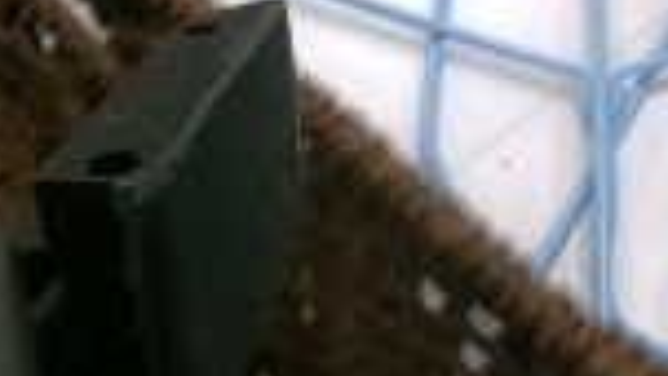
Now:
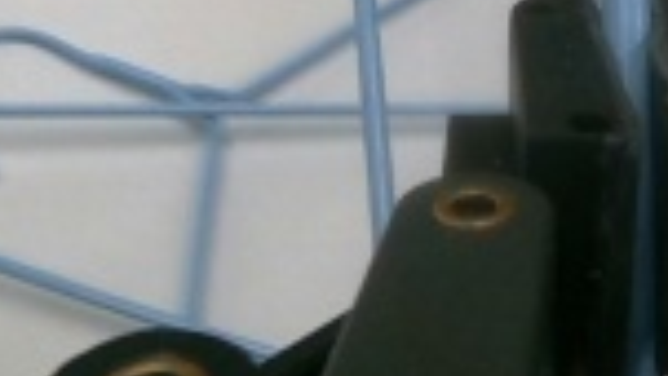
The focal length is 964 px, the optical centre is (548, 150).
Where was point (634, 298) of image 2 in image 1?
on the gripper
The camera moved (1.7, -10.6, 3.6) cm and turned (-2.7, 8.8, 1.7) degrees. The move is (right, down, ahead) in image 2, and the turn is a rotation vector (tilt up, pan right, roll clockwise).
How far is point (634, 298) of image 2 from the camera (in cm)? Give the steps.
In image 1: it moves with the camera, so can't triangulate
Estimated depth ≈ 9.4 cm
